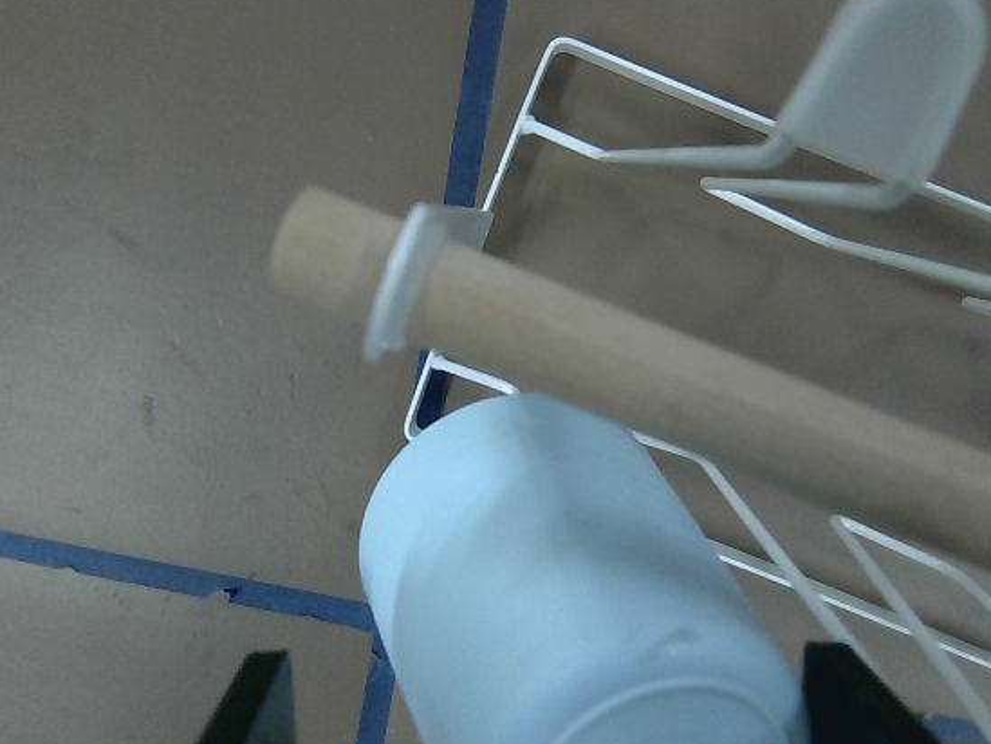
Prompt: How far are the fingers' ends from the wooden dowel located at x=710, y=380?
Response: ~86 millimetres

